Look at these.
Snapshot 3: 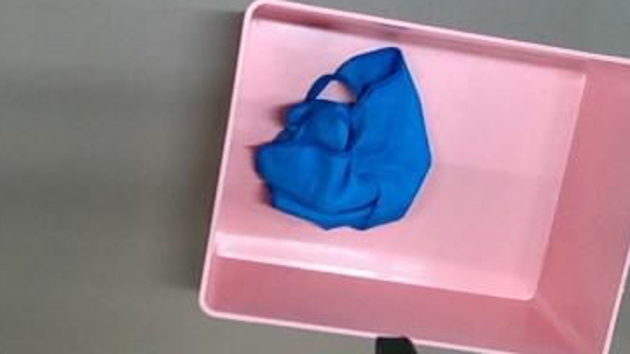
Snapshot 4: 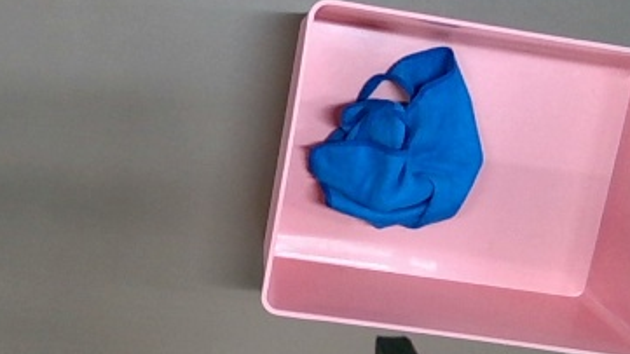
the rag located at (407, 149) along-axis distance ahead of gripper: 398 mm
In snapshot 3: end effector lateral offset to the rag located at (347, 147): 120 mm right
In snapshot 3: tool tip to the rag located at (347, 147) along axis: 394 mm
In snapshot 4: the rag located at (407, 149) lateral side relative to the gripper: Right
